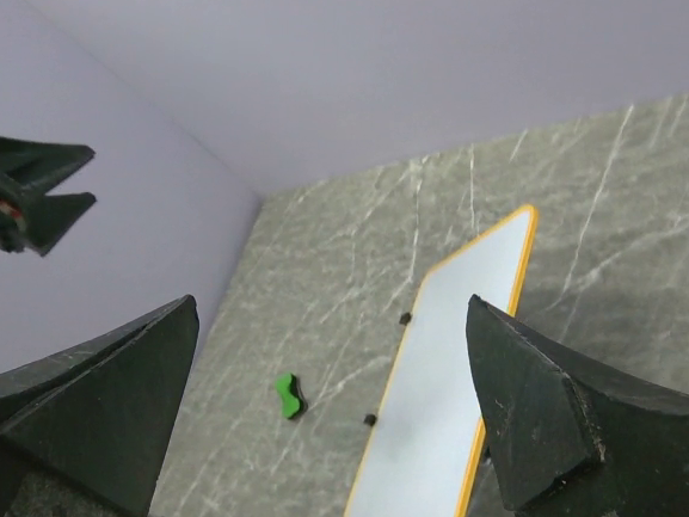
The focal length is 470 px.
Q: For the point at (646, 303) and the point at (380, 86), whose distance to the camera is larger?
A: The point at (380, 86).
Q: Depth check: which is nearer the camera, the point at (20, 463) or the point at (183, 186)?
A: The point at (20, 463).
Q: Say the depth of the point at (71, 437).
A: 8.4 cm.
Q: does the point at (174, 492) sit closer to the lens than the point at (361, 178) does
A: Yes.
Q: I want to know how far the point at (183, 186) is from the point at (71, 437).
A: 99.0 cm.
